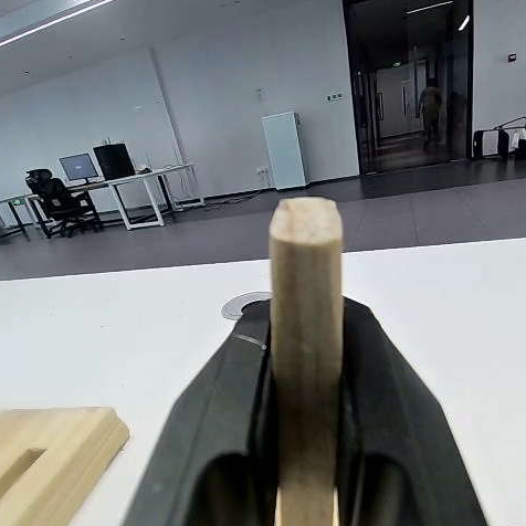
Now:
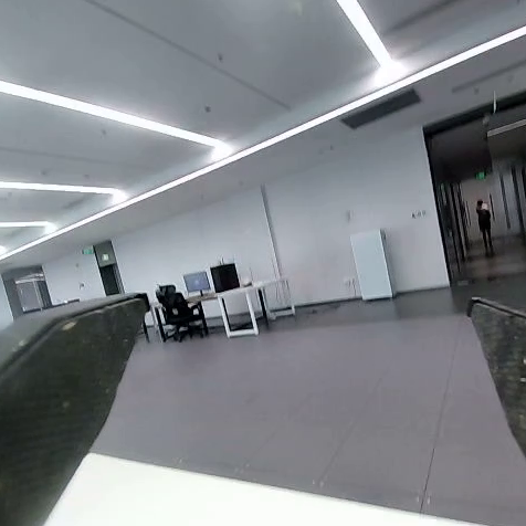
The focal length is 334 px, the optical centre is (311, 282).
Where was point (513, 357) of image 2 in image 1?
on the gripper
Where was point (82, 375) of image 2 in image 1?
on the gripper
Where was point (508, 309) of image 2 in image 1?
on the gripper
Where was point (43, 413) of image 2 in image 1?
on the gripper
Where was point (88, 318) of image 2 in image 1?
on the gripper
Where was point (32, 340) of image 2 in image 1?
out of view
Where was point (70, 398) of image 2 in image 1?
on the gripper
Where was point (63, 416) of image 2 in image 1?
on the gripper
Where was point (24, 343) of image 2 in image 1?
out of view
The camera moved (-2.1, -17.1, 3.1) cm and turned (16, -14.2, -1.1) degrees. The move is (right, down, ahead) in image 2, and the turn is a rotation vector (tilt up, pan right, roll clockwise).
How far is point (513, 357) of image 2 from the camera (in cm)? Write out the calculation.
In image 1: it moves with the camera, so can't triangulate
Depth ~ 8.1 cm
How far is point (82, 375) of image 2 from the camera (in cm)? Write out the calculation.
In image 1: it moves with the camera, so can't triangulate
Depth ~ 7.5 cm
